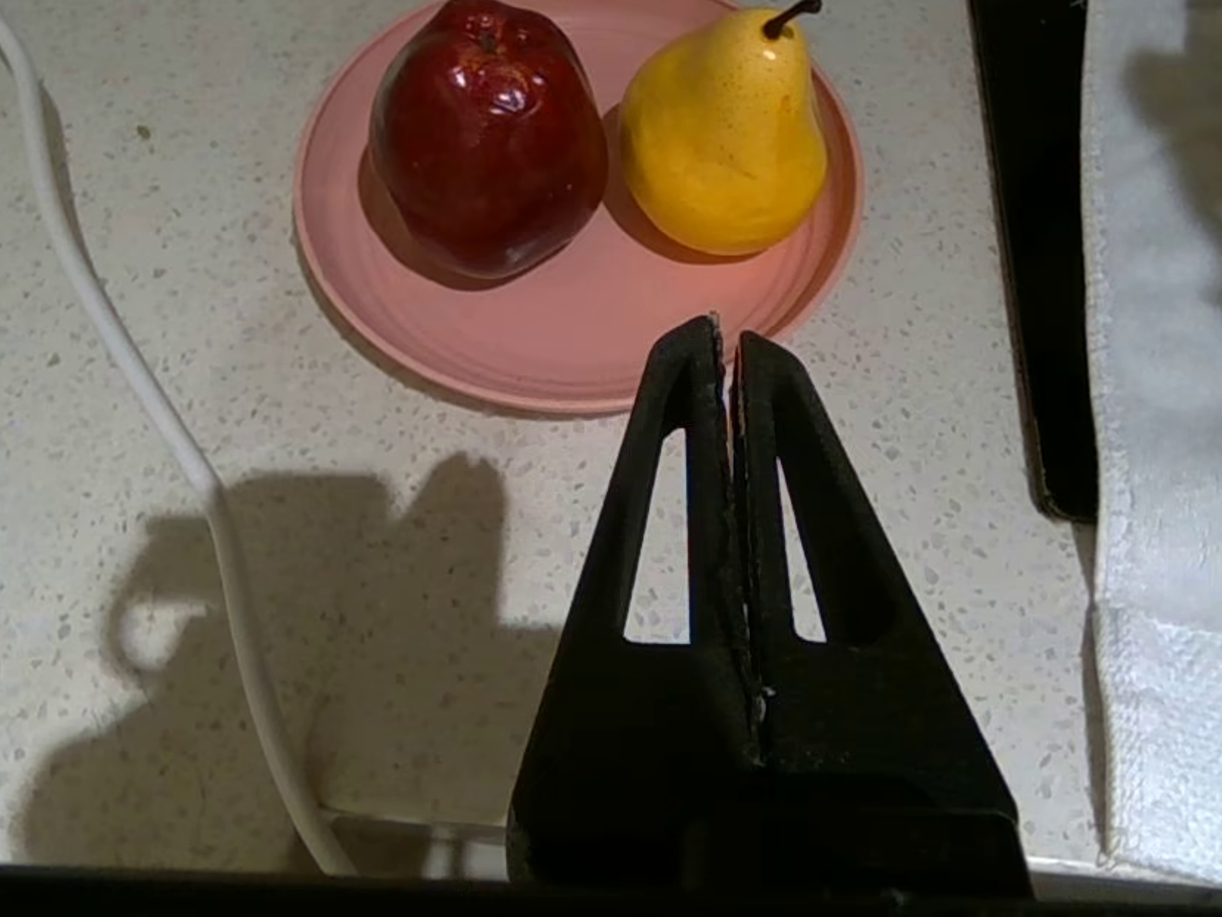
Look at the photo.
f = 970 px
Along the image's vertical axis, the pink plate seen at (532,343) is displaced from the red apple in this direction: down.
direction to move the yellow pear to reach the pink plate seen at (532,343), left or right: left
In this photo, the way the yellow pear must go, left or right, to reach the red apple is left.
